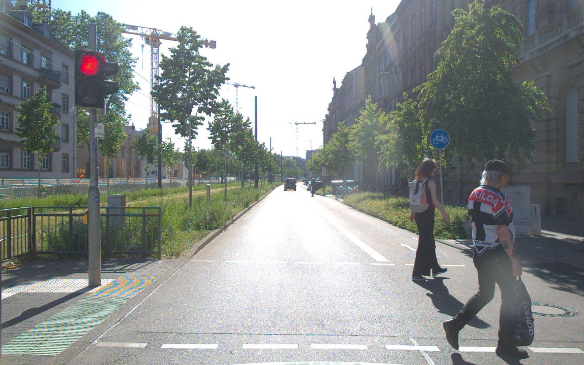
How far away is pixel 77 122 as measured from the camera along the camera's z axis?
189ft

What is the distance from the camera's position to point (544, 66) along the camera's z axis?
20.0 meters

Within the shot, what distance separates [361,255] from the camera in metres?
10.5

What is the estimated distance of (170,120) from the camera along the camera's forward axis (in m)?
16.2

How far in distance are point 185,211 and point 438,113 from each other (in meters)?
8.67

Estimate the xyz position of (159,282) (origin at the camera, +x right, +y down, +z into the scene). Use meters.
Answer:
(-2.04, 1.46, 7.29)

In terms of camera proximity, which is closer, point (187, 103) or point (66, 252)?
point (66, 252)

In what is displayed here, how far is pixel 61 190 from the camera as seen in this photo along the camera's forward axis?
30183 millimetres

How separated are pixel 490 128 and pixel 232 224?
29.1 feet

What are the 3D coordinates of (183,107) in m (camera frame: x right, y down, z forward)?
(-3.69, -2.23, 16.00)

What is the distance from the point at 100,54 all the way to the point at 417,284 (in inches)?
220

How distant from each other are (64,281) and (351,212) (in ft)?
65.3

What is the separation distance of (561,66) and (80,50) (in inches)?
705

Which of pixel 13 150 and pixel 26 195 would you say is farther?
pixel 13 150

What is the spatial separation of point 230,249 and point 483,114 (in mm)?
8583

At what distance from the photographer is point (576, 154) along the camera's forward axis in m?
18.8

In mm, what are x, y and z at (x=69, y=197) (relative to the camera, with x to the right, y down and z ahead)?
(-11990, 886, 25892)

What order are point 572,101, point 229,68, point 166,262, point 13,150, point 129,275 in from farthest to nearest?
point 13,150
point 572,101
point 229,68
point 166,262
point 129,275

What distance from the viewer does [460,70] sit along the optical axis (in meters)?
15.6

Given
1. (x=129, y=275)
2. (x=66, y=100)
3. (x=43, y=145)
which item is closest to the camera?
(x=129, y=275)

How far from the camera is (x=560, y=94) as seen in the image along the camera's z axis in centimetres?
1942

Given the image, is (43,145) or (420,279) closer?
(420,279)

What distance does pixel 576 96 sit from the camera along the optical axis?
18.6m
